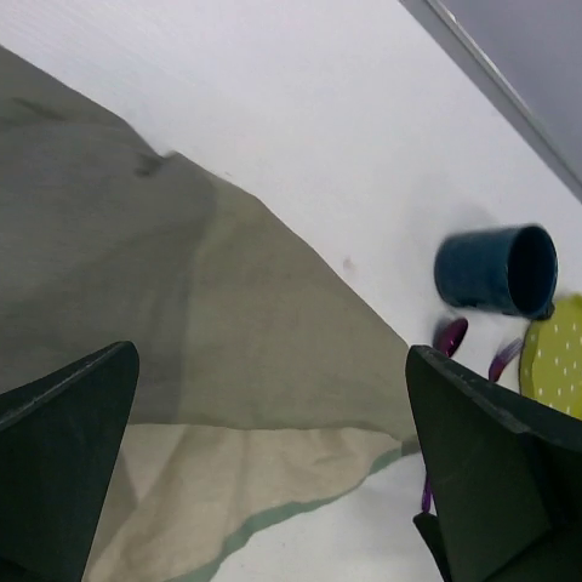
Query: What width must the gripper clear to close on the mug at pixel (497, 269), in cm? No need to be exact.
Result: 8 centimeters
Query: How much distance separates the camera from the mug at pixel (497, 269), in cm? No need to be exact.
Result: 43 centimeters
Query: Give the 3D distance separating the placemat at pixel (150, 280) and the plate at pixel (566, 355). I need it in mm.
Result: 575 millimeters
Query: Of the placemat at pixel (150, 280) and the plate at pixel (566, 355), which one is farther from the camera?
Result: the plate
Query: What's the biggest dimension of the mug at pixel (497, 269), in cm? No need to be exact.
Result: 12 centimeters
